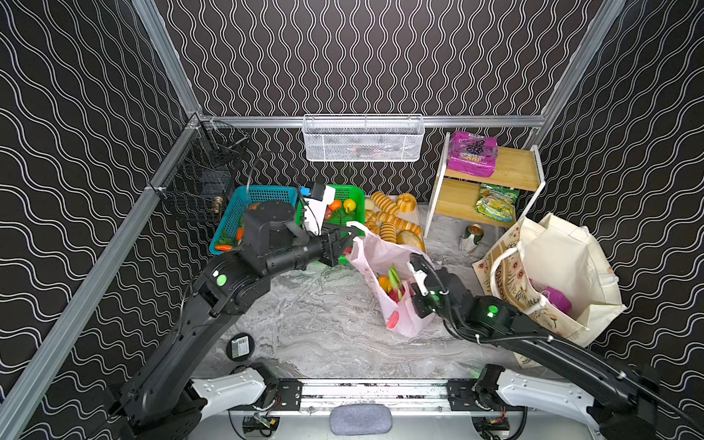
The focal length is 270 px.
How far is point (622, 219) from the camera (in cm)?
66.9
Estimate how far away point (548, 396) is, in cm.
54.7
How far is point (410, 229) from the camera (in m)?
1.109
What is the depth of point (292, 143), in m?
1.047
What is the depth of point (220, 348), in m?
0.843
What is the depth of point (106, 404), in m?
0.375
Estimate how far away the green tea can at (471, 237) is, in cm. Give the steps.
Real size: about 11.5 cm
Endpoints: (464, 251), (478, 223)
Size in the image = sqrt((478 - 464)^2 + (251 - 223)^2) = 31 px
Distance = focal length * real size / size in the image = 270 * 11.5 / 31 = 100.2 cm
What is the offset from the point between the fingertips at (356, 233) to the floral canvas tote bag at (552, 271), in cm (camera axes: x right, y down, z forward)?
59.2, 11.5, 26.3
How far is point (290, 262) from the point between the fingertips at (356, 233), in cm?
16.4
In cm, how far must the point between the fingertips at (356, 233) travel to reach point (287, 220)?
20.3
